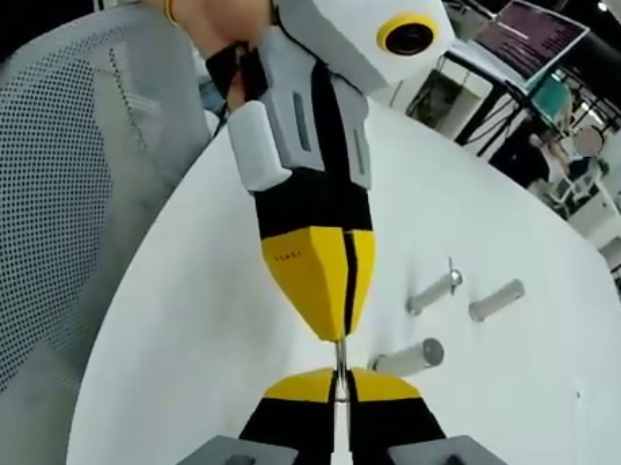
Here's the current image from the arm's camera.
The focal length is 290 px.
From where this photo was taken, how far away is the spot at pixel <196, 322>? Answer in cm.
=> around 18.2 cm
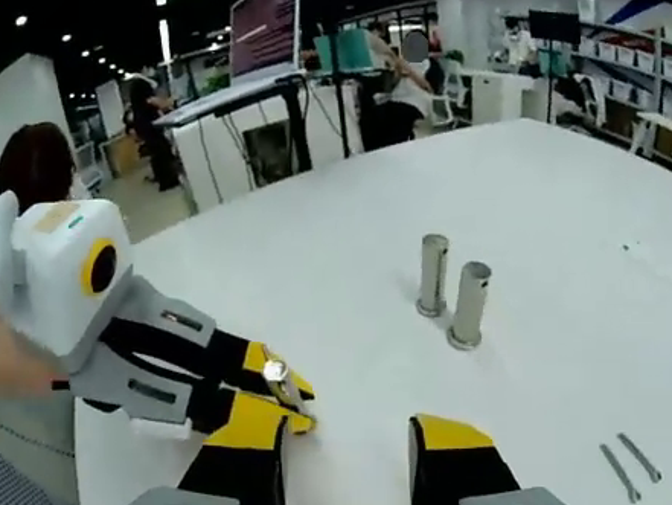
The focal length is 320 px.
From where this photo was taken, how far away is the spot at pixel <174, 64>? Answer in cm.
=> around 394.5 cm
